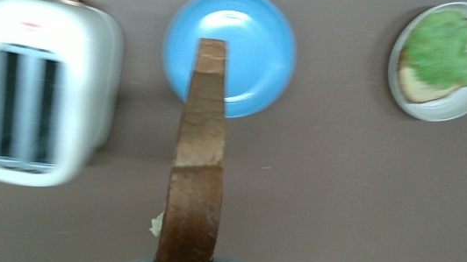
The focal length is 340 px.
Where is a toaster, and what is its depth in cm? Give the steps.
Location: (36, 88)
Opposite edges: (14, 183), (44, 0)
Size in the image = √((44 − 14)² + (183 − 0)²) = 185 px
Actual size ≈ 21.9 cm
Depth = focal length × actual size / size in the image = 340 × 21.9 / 185 = 40.2 cm
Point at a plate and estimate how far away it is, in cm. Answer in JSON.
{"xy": [239, 17], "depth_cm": 52.9}
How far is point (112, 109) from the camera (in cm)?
56.0
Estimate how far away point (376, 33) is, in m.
0.56
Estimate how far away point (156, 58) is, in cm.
54.4
